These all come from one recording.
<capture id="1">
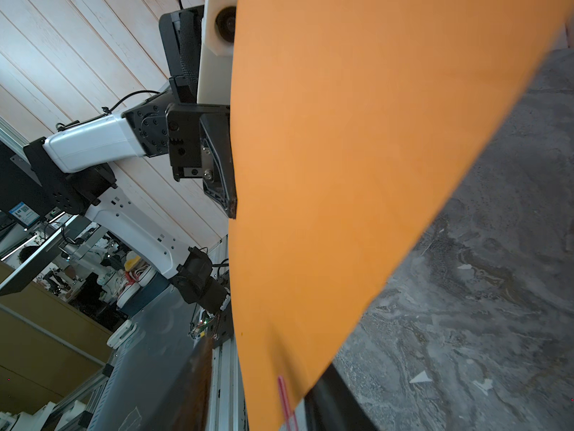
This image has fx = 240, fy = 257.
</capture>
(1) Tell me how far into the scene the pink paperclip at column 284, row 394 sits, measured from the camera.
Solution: ~95 millimeters
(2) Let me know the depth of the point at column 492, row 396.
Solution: ~232 millimeters
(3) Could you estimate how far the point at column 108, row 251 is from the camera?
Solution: ~903 millimeters
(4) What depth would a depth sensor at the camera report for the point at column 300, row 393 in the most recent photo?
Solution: ~84 millimeters
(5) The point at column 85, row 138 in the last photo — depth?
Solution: ~303 millimeters
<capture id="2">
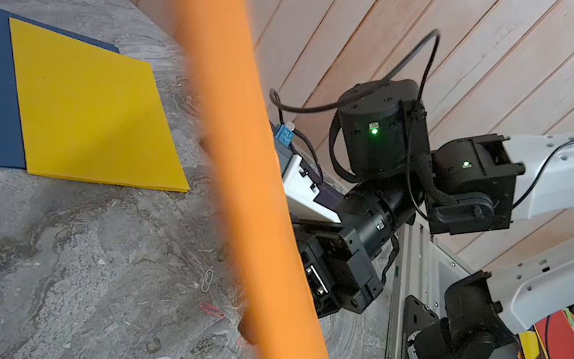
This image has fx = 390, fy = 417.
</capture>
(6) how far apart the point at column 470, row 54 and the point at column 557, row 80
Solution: ~142 millimeters
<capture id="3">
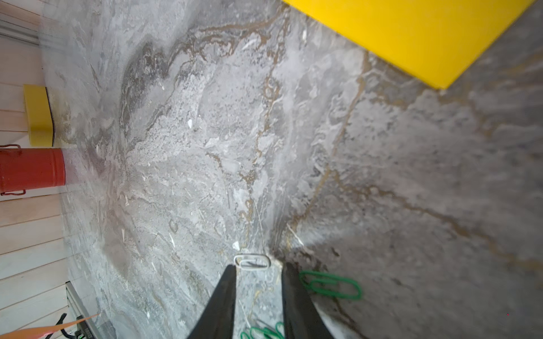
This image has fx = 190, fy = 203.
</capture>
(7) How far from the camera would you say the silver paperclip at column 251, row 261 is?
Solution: ~114 millimeters
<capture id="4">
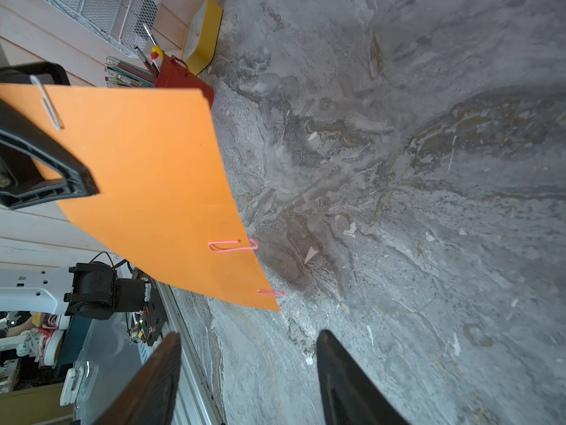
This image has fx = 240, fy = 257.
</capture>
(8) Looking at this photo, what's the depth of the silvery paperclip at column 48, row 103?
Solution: ~86 millimeters
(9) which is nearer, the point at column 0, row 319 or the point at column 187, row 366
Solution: the point at column 187, row 366
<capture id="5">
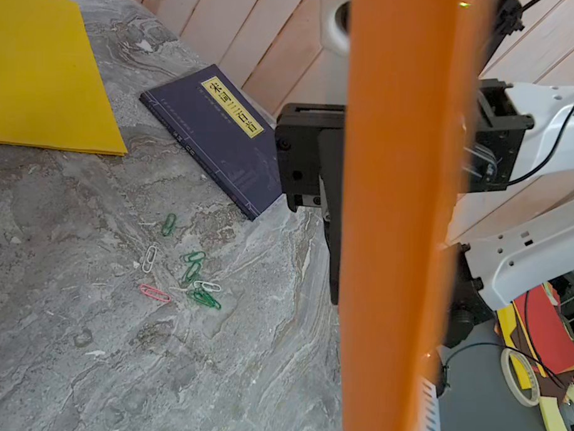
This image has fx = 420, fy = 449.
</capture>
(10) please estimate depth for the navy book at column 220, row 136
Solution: ~525 millimeters
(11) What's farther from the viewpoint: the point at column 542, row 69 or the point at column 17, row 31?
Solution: the point at column 542, row 69
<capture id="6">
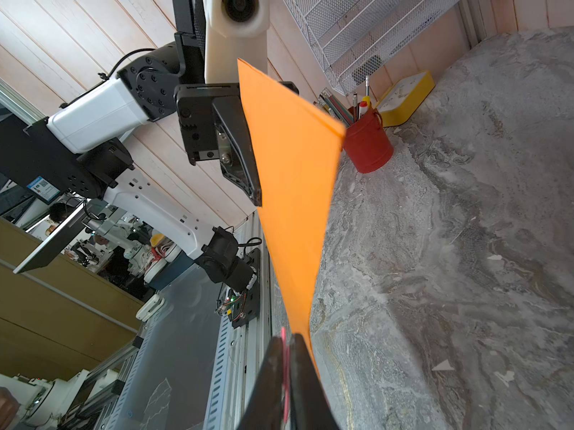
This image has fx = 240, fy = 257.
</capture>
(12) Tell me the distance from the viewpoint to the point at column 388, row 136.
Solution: ~602 millimeters
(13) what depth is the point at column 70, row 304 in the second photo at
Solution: ~331 millimeters
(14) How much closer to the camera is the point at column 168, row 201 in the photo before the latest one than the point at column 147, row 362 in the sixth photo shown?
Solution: 238 millimeters
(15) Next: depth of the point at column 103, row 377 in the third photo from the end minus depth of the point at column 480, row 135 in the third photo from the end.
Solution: ~370 millimeters
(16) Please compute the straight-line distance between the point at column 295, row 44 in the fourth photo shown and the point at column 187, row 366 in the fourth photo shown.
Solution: ~492 millimeters
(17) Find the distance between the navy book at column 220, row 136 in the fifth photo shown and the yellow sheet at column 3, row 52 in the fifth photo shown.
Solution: ~209 millimeters
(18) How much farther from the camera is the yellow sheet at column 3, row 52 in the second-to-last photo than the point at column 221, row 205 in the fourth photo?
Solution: 324 millimeters
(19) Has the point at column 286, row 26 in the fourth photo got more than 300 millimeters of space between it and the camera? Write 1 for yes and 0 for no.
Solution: 1
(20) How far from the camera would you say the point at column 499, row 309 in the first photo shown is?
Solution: ~271 millimeters
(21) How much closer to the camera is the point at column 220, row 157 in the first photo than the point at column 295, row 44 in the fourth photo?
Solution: 183 millimeters
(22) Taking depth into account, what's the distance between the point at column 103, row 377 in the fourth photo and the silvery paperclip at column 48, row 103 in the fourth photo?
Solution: ~756 millimeters
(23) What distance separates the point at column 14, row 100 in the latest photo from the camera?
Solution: ~608 millimeters
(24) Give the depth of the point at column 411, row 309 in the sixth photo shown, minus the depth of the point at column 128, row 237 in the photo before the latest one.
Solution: -87 millimeters
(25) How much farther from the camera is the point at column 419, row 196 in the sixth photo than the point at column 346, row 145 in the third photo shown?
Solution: 338 millimeters
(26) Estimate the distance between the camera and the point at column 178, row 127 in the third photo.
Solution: ~150 millimeters
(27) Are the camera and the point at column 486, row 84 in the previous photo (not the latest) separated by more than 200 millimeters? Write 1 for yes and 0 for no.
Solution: 1
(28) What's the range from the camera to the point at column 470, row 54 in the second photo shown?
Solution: ~607 millimeters
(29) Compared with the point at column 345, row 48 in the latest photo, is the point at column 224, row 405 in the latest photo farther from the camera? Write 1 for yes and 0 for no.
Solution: 0
